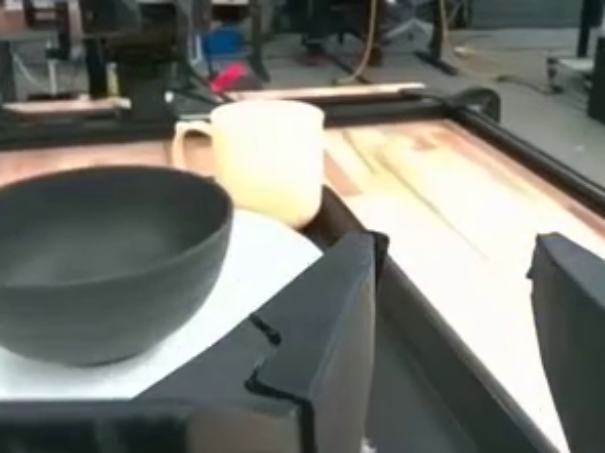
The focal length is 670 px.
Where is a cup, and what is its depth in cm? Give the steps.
Location: (265, 158)
Opposite edges: (240, 207), (258, 100)
Span in the image = √((258 − 240)² + (207 − 100)²) = 109 px
Physical span ≈ 8.4 cm
Depth = focal length × physical span ÷ span in the image = 670 × 8.4 ÷ 109 = 51.6 cm
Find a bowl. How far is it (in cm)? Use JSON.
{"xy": [81, 255], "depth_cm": 39.9}
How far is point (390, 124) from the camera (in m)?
0.821
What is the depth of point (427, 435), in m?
0.328
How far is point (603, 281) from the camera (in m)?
0.086
